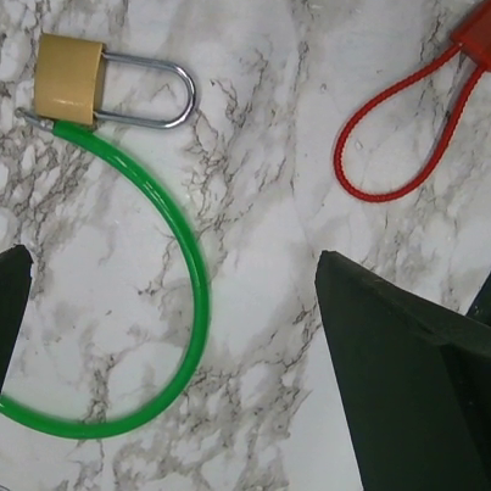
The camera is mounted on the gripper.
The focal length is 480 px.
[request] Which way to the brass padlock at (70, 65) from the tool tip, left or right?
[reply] Left, I think.
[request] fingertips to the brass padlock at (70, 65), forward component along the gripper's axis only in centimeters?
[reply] It's 20.1cm.
